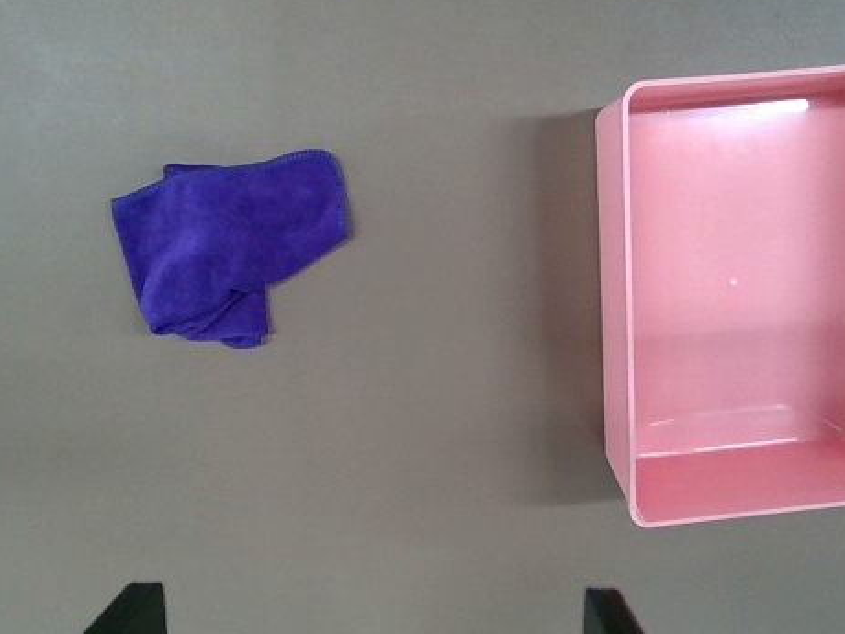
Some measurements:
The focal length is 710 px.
Q1. Depth reading at the empty pink bin @ (618,302)? A rough figure will do. Answer in a sentence.
A1. I'd estimate 53 centimetres.

Q2. pointing at the empty pink bin @ (618,302): required horizontal and vertical move
A rough figure will do. Answer in a sentence.
A2. Translate 15 centimetres right and 5 centimetres up.

